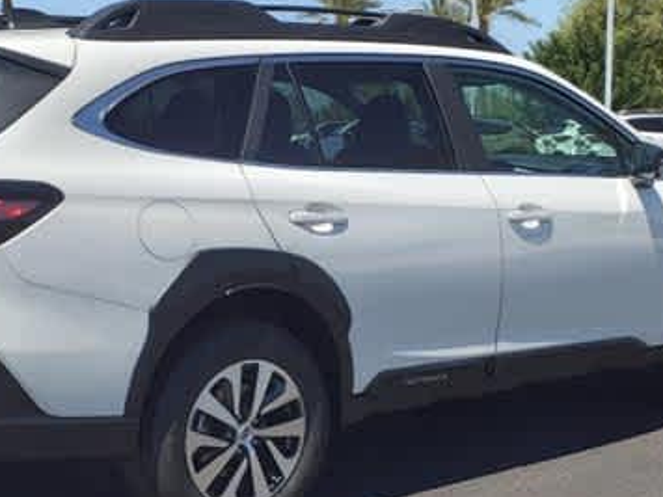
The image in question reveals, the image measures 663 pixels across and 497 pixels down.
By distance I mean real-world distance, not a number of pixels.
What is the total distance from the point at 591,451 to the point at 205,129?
2.35 m

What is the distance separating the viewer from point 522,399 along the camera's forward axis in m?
6.11

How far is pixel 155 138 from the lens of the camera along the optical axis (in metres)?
3.79

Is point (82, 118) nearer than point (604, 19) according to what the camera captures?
Yes

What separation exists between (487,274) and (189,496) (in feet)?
4.68

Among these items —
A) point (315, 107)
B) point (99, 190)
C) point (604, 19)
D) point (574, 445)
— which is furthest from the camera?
point (604, 19)

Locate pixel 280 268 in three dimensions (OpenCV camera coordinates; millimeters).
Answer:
(-167, 67, 3922)

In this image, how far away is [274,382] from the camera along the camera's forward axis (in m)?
4.02

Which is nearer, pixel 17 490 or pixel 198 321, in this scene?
pixel 198 321

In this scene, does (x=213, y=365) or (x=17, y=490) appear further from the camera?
(x=17, y=490)

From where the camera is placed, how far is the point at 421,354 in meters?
4.39

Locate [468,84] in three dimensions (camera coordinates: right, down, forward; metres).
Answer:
(0.53, -0.64, 4.76)

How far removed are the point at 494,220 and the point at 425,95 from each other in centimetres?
54

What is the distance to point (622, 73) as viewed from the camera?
183 ft

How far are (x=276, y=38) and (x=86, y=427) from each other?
1528 mm

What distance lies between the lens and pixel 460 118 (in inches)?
183

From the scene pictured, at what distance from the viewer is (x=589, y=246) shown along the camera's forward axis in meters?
4.90

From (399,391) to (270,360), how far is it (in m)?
0.59

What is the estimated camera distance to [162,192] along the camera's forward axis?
369 centimetres

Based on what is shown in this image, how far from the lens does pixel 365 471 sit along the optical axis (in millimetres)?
4896

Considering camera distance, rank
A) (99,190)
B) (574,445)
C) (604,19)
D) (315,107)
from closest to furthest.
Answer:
1. (99,190)
2. (315,107)
3. (574,445)
4. (604,19)

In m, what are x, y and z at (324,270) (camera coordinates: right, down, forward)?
(-0.02, 0.08, 4.04)

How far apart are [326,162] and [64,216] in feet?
3.46
